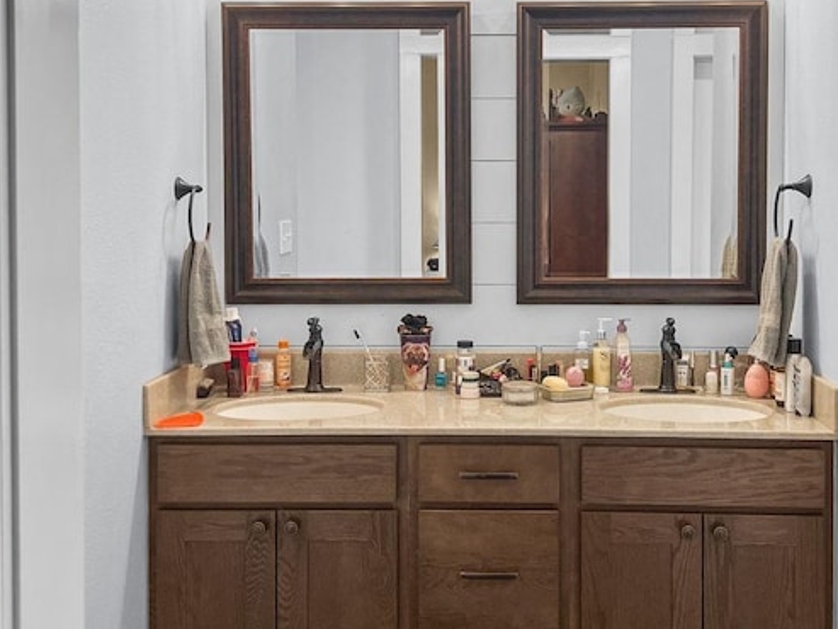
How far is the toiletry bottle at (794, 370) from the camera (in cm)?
284.0
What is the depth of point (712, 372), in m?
3.055
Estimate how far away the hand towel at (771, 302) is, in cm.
284.0
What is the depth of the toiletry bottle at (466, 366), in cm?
305.9
